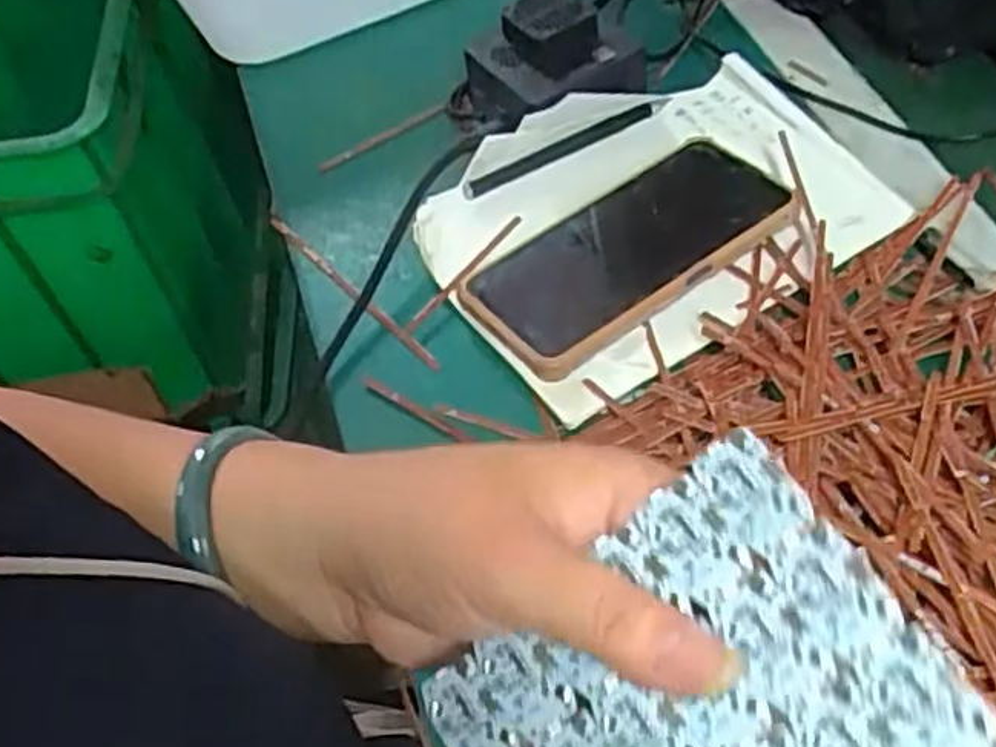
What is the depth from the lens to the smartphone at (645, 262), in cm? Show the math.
Opposite edges: (497, 338), (750, 164)
Physical size across the line of sight ~ 14.8 cm
Apparent size = sqrt((750 - 497)**2 + (338 - 164)**2) = 307 px
Focal length ~ 970 px
Depth = focal length * physical size / apparent size = 970 * 14.8 / 307 = 46.8 cm
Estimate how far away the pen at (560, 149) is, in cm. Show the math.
Opposite edges: (467, 193), (653, 106)
Physical size across the line of sight ~ 11.0 cm
Apparent size = sqrt((653 - 467)**2 + (193 - 106)**2) = 205 px
Depth = focal length * physical size / apparent size = 970 * 11.0 / 205 = 52.0 cm
